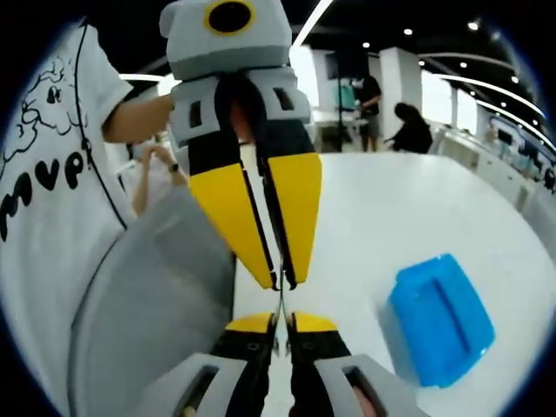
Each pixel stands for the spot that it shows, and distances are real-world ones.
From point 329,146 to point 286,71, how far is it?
254.3 centimetres

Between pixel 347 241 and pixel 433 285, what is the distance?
0.179m

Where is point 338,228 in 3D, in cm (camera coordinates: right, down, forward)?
(11.5, 1.4, 35.4)

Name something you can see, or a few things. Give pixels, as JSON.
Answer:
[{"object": "thin metal tweezers", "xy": [280, 304]}]

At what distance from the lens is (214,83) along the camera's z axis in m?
0.074

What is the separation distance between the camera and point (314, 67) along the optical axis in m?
3.116

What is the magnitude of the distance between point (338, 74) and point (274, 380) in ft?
6.931

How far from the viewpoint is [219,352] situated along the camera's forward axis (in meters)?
0.057

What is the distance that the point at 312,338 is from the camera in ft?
0.242

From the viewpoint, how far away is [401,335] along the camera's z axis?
0.554ft

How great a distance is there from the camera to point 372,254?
0.950 feet

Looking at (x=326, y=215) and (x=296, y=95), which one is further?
(x=326, y=215)

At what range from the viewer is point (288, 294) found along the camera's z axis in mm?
252

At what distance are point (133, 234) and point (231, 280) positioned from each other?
183 mm

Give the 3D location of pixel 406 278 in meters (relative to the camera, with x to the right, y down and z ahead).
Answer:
(0.167, 0.075, 0.196)

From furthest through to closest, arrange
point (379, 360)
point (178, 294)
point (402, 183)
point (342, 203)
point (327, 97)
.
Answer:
point (327, 97) → point (402, 183) → point (342, 203) → point (178, 294) → point (379, 360)

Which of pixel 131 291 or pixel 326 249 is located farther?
pixel 326 249

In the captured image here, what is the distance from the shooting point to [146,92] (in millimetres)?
2492
